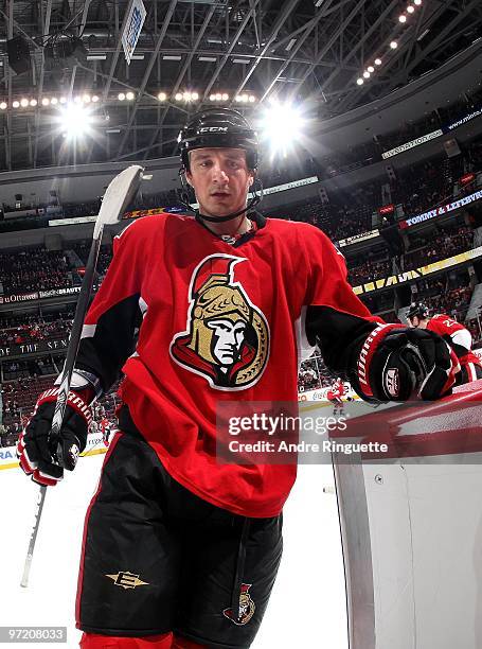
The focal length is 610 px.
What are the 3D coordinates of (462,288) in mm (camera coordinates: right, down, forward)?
(6417, -1028, 17750)

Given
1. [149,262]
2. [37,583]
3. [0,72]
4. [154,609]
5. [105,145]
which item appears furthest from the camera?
[105,145]

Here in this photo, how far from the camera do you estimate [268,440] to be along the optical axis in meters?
1.17

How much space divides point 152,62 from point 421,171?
35.0ft

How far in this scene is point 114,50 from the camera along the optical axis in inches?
565

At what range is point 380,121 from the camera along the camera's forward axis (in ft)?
70.5

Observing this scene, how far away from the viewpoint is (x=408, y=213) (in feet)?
67.8

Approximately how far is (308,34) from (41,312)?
12.5 meters

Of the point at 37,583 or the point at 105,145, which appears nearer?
the point at 37,583

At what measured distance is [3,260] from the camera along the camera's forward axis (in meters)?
21.5

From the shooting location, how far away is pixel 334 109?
67.9ft

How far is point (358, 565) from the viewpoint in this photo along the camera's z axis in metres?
1.15

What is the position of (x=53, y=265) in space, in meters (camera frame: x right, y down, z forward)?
(-6.68, -2.10, 21.83)

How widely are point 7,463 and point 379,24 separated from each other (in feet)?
48.2

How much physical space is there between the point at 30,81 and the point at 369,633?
59.3 feet

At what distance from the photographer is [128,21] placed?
11250 millimetres

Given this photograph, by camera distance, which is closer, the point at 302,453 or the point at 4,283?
the point at 302,453

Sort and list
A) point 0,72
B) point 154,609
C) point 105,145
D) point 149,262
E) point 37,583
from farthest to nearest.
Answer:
point 105,145 → point 0,72 → point 37,583 → point 149,262 → point 154,609

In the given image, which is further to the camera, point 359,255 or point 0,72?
point 359,255

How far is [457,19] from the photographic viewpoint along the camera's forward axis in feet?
55.3

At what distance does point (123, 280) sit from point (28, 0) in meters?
13.8

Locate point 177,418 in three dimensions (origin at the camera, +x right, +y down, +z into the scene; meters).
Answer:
(-0.12, 0.18, 1.17)

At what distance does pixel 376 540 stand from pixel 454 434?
0.88 ft
